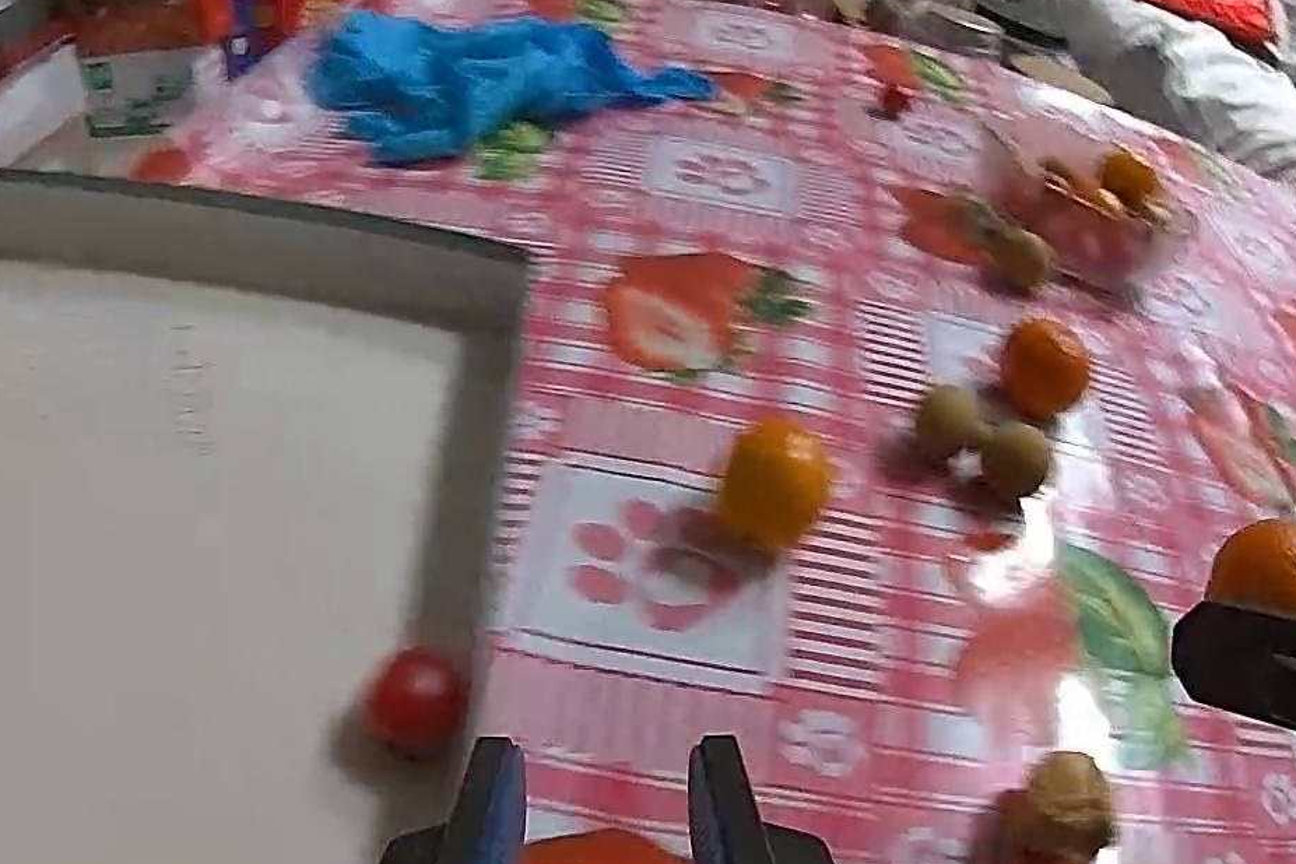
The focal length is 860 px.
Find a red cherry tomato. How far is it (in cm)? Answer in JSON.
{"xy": [414, 710], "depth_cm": 18.0}
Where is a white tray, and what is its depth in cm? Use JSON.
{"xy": [10, 680], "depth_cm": 17.2}
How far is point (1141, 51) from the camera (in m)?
1.524
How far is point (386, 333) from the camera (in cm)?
27.4
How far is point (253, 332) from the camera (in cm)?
25.7
